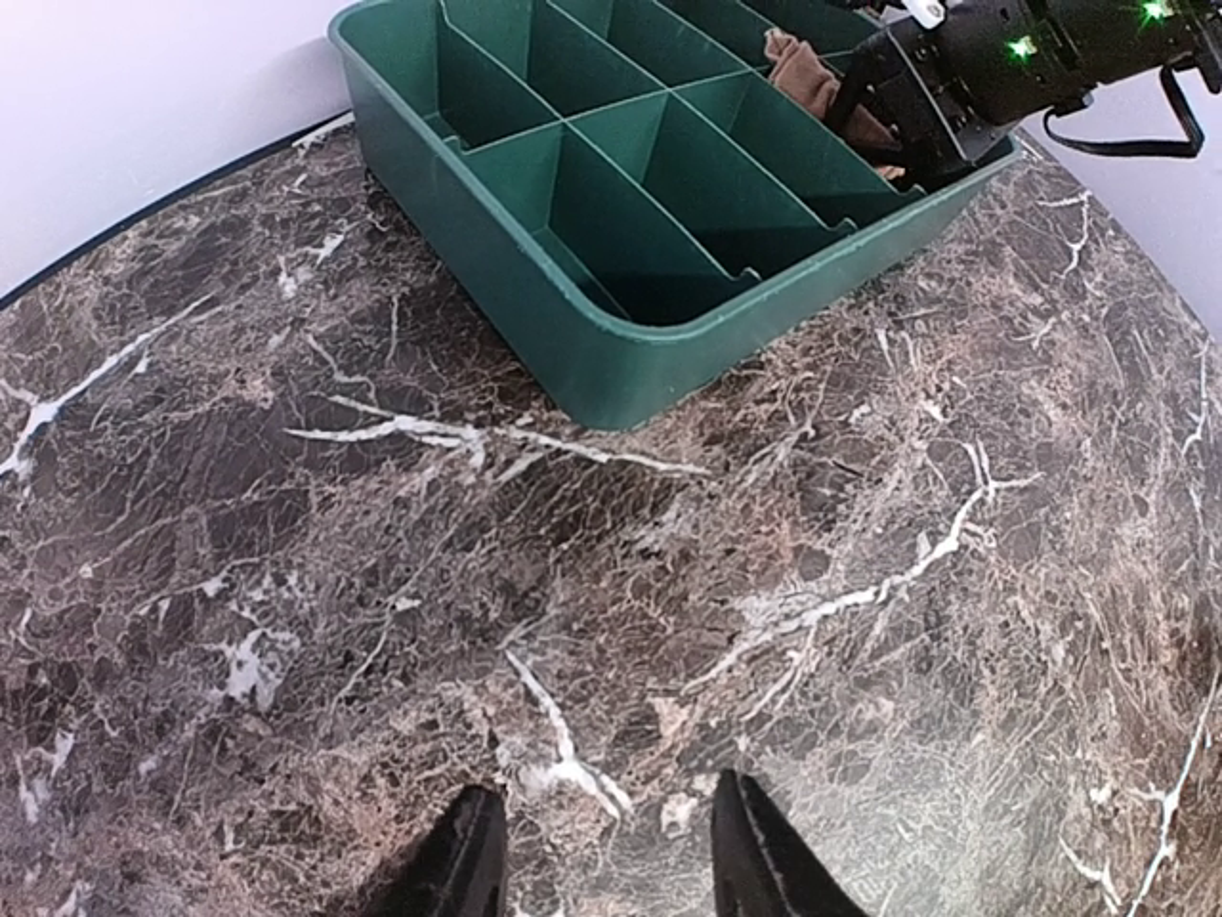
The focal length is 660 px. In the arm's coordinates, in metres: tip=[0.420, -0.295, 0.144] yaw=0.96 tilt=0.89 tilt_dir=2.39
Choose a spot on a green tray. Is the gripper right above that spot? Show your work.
Green tray: at (634, 205)
Where the gripper would land: (541, 783)
Offset right in the image ≈ 0.026 m
Offset up in the image ≈ 0.201 m
Image right, in the arm's axes = (cos(yaw), sin(yaw)) = (cos(0.96), sin(0.96)) = (0.574, 0.819)
Image up, in the arm's axes = (-sin(yaw), cos(yaw)) = (-0.819, 0.574)
Move = offset right × image right + offset up × image up = 0.026 × (0.574, 0.819) + 0.201 × (-0.819, 0.574) = (-0.150, 0.137) m
Goal = tip + move = (0.420, -0.295) + (-0.150, 0.137) = (0.270, -0.158) m
Length of the move = √((-0.150)² + 0.137²) = 0.203 m
Lined up (within 0.02 m)? 0.203 ≥ 0.02, so no
